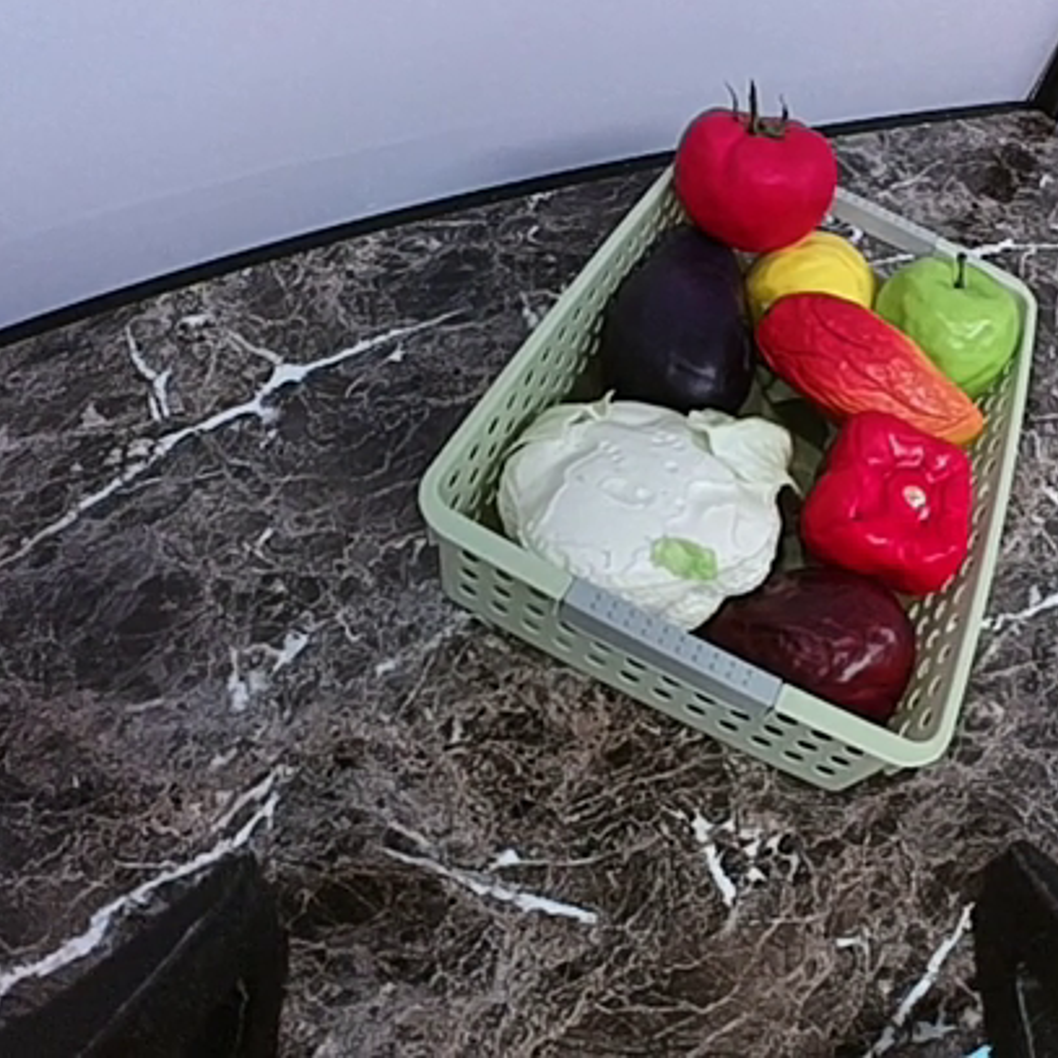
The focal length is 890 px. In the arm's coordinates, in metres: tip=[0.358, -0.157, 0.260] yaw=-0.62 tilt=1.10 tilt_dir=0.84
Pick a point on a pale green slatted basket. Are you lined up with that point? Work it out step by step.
Pale green slatted basket: at (567, 617)
Where the gripper would land if it went straight down: (496, 996)
Error right in the picture ≈ 0.013 m
Error up in the picture ≈ 0.123 m
Picture right, in the arm's axes = (cos(yaw), sin(yaw)) = (cos(-0.62), sin(-0.62)) = (0.814, -0.581)
Picture up, in the arm's axes = (-sin(yaw), cos(yaw)) = (0.581, 0.814)
Move = error right × picture right + error up × picture up = 0.013 × (0.814, -0.581) + 0.123 × (0.581, 0.814) = (0.082, 0.093) m
New position = tip + move = (0.358, -0.157) + (0.082, 0.093) = (0.440, -0.064) m
Length of the move = √(0.082² + 0.093²) = 0.124 m
Lined up (within 0.02 m)? 0.124 ≥ 0.02, so no
